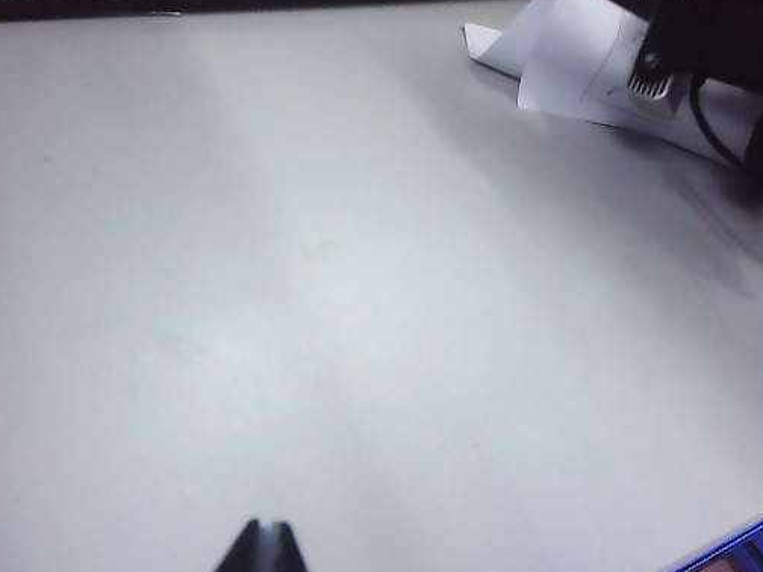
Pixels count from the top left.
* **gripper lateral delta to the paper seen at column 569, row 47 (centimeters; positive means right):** 13
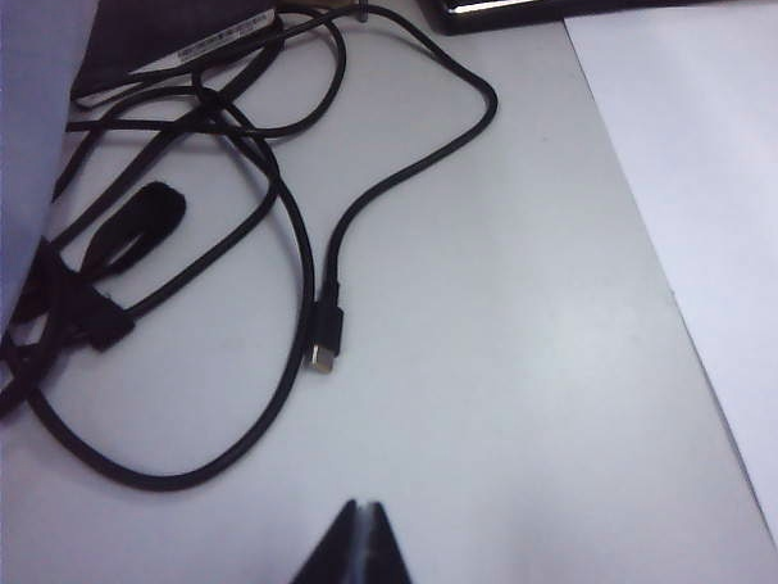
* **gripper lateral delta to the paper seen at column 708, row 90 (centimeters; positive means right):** 14
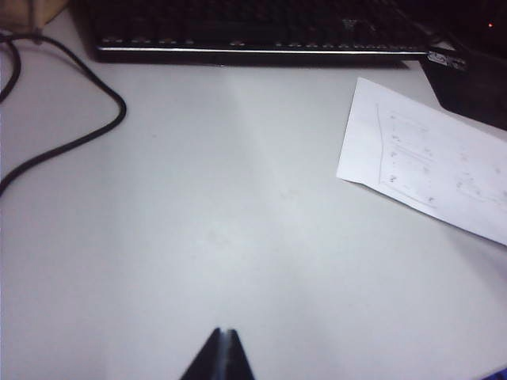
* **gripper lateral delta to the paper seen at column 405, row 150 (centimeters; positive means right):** 15
